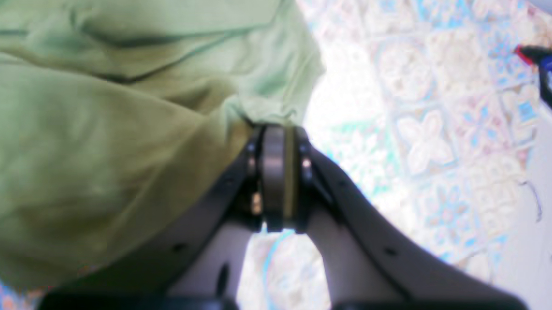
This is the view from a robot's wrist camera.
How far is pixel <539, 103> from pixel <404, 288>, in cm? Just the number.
47.9
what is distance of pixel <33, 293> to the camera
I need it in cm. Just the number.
16.2
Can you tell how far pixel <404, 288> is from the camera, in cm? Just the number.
4.6
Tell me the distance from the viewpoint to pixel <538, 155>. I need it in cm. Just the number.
33.2
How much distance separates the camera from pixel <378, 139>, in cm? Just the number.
26.9
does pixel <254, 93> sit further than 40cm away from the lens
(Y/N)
N
